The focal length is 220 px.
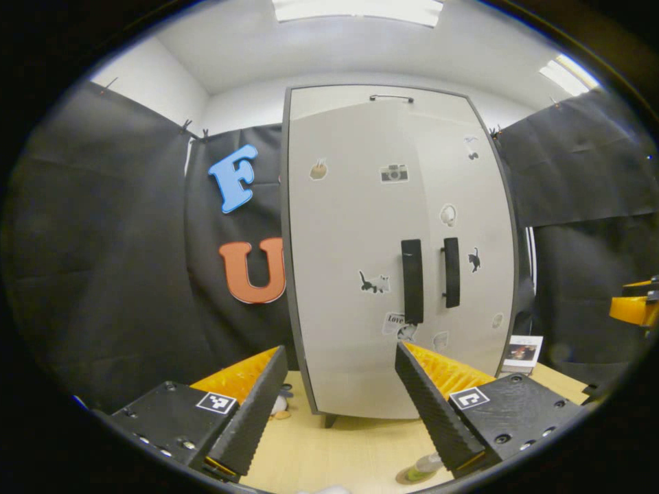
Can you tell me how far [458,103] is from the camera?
0.394 meters

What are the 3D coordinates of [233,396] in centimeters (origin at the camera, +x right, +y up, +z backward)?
(-4.5, -7.5, -6.9)

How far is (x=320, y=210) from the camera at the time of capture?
1.237 ft

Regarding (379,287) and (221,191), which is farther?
(221,191)

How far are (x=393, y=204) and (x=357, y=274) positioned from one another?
0.146 meters

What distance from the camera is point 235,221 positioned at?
92.7 cm

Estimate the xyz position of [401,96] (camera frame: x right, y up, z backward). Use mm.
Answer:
(173, 430, -403)

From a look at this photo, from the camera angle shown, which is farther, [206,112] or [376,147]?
[206,112]

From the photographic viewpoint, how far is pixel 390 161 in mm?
354

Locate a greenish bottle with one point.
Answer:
(418, 473)

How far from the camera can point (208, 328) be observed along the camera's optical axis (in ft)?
2.883

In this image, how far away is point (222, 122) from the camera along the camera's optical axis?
3.685ft

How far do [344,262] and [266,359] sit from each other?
0.264 meters

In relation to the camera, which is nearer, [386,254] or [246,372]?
[246,372]

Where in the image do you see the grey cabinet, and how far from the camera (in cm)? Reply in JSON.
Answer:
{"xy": [349, 227], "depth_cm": 36.4}

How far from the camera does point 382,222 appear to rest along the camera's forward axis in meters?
0.353

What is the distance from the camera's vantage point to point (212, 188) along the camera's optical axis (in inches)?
36.30

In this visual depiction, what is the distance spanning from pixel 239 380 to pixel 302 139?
0.446 m

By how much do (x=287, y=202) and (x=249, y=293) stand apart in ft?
2.246
